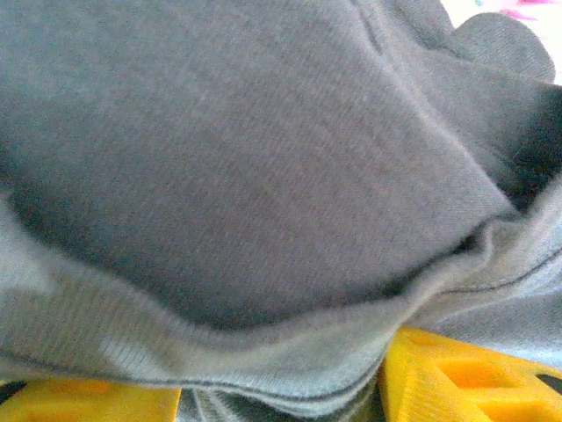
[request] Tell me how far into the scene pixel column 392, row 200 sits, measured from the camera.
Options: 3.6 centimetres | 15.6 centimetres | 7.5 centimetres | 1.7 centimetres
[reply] 7.5 centimetres
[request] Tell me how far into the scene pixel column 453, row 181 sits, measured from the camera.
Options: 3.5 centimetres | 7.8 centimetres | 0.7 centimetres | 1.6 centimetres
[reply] 7.8 centimetres
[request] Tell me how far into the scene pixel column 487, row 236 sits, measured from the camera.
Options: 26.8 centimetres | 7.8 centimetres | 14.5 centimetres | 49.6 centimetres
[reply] 7.8 centimetres
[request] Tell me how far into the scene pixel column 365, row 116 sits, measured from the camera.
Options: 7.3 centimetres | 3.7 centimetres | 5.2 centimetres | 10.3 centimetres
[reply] 7.3 centimetres
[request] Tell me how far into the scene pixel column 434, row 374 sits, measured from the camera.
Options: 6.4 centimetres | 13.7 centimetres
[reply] 6.4 centimetres
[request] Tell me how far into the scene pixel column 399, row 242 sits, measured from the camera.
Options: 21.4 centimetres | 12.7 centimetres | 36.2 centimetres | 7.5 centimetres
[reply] 7.5 centimetres
